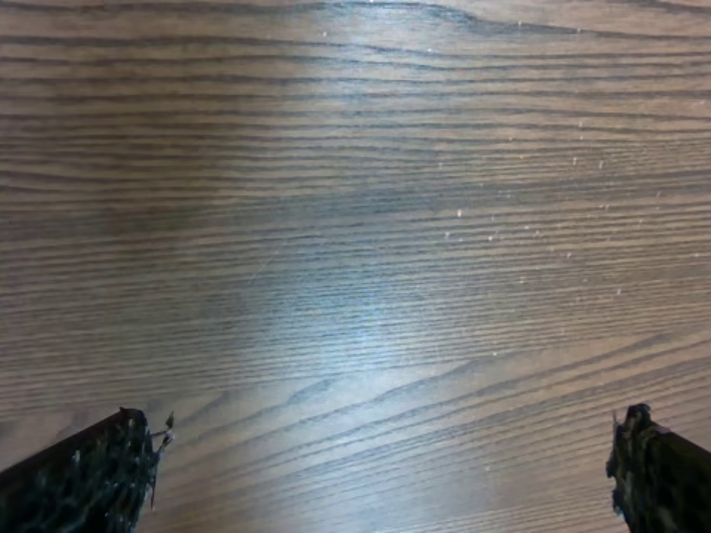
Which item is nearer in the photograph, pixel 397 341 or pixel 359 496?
pixel 397 341

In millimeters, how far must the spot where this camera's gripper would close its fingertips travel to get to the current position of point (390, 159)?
121

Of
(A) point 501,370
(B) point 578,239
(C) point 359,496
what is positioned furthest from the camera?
(C) point 359,496

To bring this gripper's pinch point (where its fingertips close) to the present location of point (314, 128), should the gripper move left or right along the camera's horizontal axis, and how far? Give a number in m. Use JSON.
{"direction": "left", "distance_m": 0.021}

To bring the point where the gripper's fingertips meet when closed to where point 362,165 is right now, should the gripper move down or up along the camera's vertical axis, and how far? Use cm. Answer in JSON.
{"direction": "up", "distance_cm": 7.3}

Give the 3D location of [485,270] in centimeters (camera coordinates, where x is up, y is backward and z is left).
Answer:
(-0.2, -21.6, -5.9)

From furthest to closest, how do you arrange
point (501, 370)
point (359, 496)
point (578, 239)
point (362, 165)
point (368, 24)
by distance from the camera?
point (359, 496) → point (501, 370) → point (578, 239) → point (362, 165) → point (368, 24)

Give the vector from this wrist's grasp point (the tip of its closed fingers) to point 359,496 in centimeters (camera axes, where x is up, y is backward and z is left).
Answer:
(-9.7, -17.8, 0.4)

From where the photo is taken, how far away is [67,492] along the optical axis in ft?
0.247

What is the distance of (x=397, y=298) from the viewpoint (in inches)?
8.55

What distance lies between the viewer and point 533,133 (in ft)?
0.624

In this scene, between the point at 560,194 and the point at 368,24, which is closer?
the point at 368,24

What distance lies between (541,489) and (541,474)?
0.044 feet

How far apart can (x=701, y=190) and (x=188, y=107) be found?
22.3 cm

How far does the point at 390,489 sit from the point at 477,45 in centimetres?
23.3

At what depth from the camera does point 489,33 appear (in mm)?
172

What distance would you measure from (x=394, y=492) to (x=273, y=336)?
12.8 centimetres

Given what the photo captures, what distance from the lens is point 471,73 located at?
0.177 metres

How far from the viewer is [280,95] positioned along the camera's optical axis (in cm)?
17.4

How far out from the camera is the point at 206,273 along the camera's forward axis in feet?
0.660

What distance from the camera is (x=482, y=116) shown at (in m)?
0.185

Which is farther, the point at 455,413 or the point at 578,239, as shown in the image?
the point at 455,413

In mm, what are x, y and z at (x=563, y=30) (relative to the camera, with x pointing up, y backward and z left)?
(89, -174, -78)

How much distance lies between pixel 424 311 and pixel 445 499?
13.5cm

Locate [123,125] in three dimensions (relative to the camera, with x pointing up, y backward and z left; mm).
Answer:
(49, -173, 80)

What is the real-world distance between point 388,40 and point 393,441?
19.5 centimetres

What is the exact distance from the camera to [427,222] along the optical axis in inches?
7.96
